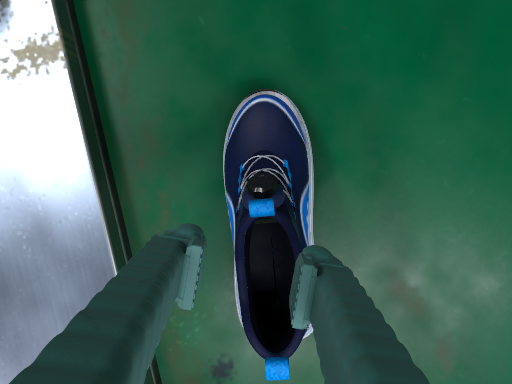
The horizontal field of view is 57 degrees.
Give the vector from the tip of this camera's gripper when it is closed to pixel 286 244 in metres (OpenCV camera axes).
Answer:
(0.032, -0.006, 0.116)

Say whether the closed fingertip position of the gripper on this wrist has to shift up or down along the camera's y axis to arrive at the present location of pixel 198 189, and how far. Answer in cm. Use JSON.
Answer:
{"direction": "up", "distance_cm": 5.4}

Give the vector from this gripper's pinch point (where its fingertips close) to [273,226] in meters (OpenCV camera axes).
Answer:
(0.021, -0.021, 0.117)

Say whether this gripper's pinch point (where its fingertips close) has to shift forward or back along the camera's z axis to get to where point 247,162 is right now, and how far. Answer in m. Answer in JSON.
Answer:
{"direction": "forward", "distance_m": 0.085}

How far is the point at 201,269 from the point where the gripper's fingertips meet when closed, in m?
0.030

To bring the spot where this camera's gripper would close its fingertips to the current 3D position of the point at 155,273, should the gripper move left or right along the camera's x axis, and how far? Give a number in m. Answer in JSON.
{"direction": "left", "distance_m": 0.038}

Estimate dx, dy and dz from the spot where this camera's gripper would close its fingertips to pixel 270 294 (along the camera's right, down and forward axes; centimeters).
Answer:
(1.8, 3.8, 11.6)

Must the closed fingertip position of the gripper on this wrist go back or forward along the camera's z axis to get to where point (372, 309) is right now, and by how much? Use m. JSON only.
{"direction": "back", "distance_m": 0.096}

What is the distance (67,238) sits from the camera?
1.398ft

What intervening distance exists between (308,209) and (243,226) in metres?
0.079

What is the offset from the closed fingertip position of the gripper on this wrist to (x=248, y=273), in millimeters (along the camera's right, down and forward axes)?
(-1, 15, 89)

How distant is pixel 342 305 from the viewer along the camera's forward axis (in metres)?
0.201

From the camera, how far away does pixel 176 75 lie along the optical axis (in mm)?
453

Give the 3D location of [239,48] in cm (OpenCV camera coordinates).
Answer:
(-1.6, -13.8, 45.1)

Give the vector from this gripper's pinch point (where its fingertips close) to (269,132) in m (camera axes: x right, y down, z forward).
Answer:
(0.016, -0.102, 0.093)

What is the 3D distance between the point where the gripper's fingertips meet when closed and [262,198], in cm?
6.4

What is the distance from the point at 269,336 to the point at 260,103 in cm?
19.4

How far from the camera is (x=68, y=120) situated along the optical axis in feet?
1.373

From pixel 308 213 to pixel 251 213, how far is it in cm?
10.2

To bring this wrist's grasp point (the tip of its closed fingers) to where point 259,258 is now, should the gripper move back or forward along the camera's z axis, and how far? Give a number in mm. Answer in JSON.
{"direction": "forward", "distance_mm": 117}
